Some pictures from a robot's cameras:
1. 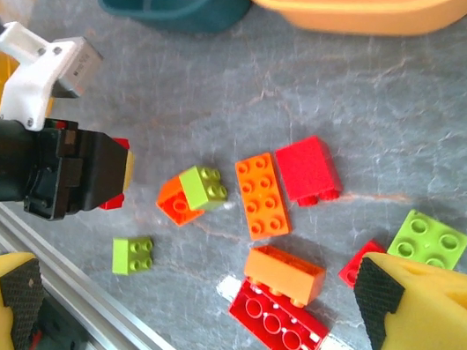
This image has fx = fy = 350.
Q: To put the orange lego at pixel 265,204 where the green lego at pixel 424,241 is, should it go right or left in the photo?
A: right
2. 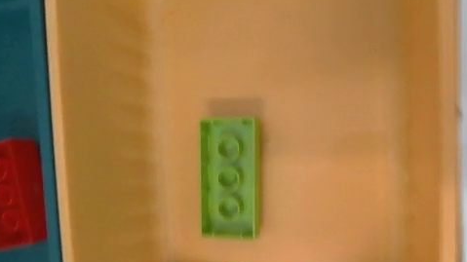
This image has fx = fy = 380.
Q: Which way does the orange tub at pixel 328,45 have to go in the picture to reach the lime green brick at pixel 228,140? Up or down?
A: down
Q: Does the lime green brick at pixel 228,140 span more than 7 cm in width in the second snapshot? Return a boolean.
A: False
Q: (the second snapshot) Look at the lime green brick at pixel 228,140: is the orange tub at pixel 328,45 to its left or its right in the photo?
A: right
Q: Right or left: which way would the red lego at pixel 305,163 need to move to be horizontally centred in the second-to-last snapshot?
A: left
